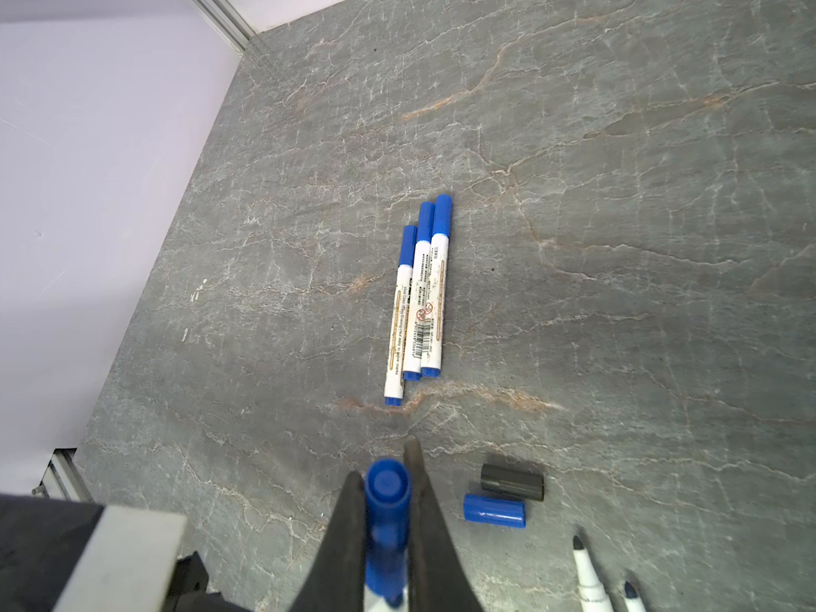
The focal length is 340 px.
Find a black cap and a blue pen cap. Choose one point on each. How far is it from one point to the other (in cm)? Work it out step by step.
Black cap: pixel (515, 483), depth ≈ 19.8 cm
Blue pen cap: pixel (406, 256), depth ≈ 28.2 cm
Difference in the image plane ≈ 14.3 cm
Depth difference = 28.2 - 19.8 = 8.4 cm
Total distance = √(difference in the image plane² + depth difference²) = √(14.3² + 8.4²) = 16.6 cm
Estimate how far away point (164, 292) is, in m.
0.50
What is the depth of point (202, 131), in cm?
59.2
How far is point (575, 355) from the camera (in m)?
0.21
